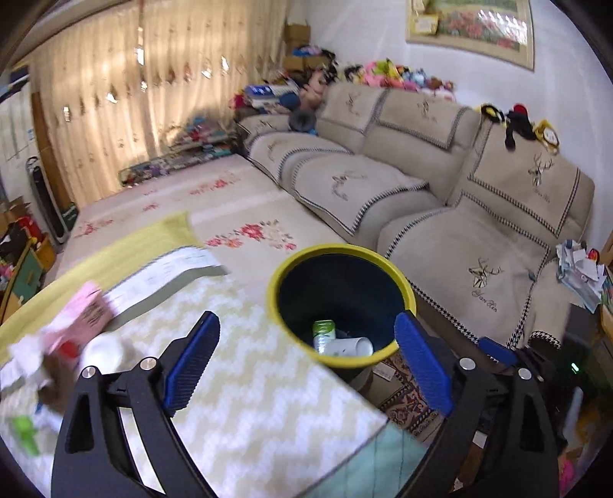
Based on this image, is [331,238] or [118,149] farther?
[118,149]

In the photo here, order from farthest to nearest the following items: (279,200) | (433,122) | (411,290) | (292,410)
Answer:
(279,200) > (433,122) > (411,290) > (292,410)

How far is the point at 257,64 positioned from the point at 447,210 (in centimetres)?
262.2

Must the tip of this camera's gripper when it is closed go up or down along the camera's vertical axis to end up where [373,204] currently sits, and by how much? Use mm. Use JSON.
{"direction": "up", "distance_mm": 248}

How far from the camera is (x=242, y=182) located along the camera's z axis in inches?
70.55

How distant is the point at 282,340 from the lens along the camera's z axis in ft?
0.842

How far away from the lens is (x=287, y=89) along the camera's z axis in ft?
6.387

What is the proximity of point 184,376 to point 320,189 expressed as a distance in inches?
49.07

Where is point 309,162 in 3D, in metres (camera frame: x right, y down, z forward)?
(0.028, -0.547, 1.378)

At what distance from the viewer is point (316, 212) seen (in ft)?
4.466

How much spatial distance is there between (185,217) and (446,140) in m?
1.394

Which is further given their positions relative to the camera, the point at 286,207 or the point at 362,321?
the point at 286,207

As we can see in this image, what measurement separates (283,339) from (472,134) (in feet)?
4.826

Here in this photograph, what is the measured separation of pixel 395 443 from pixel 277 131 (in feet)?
7.081

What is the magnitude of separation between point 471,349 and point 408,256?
441 mm

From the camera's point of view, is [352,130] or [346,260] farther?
[352,130]

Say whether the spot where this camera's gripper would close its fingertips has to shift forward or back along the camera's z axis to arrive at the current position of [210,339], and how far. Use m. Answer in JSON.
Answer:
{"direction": "back", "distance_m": 0.035}

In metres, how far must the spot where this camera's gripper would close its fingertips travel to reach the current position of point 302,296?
0.349

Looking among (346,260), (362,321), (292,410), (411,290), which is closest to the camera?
(292,410)

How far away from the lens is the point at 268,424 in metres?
0.182

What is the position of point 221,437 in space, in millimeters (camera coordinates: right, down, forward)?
(-81, 179, 165)

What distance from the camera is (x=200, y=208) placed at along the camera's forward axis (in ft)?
4.873

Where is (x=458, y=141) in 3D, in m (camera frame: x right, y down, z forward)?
(0.901, -0.654, 1.060)

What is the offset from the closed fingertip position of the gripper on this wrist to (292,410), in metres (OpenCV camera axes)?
(-0.011, 0.121, 0.064)

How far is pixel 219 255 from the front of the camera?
1.146 m

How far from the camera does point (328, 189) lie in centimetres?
120.4

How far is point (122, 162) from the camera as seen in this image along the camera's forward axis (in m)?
1.981
